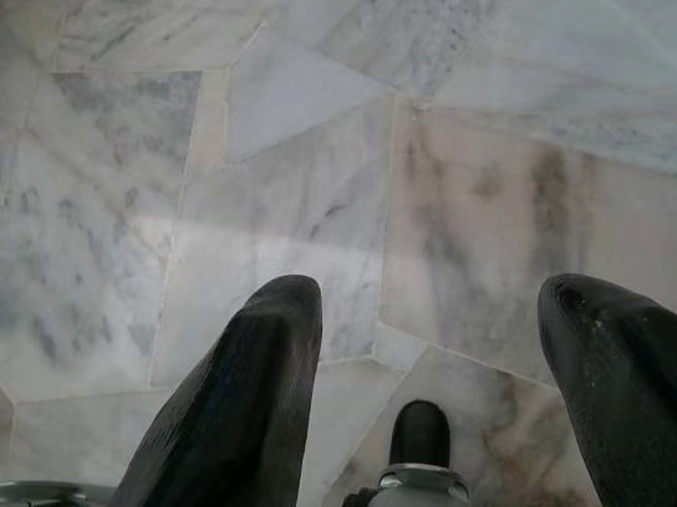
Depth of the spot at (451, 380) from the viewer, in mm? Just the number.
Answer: 643
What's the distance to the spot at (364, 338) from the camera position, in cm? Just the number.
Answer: 67.5
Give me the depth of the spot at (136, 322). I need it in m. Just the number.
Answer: 0.749
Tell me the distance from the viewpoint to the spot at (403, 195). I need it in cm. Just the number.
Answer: 70.6
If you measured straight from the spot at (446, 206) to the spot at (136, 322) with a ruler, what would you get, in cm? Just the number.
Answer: 47.5
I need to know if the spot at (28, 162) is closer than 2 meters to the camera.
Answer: yes
